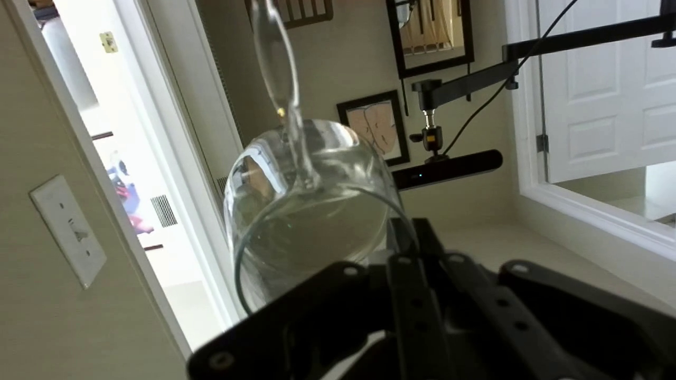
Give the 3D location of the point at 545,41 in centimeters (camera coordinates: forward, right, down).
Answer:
(58.7, 30.9, -22.9)

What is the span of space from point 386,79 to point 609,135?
983mm

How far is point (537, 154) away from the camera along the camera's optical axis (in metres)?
1.751

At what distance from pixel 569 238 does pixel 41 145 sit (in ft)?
5.993

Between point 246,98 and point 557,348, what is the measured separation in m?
1.883

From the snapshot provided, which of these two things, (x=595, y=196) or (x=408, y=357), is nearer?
(x=408, y=357)

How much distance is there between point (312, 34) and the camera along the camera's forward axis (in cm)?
175.2

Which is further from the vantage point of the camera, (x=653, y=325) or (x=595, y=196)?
(x=595, y=196)

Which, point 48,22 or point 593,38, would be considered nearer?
point 593,38

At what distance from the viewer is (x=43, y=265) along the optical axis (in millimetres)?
361

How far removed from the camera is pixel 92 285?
1.406ft

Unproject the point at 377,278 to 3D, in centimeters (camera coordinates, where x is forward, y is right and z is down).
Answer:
(12.4, 1.2, 2.8)

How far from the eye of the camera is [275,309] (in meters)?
0.101

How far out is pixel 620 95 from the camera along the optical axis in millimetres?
1576

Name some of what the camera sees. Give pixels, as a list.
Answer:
- stream (295, 132)

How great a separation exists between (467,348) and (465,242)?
1975mm

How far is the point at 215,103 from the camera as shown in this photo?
1382 millimetres

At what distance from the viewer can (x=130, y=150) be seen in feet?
4.586
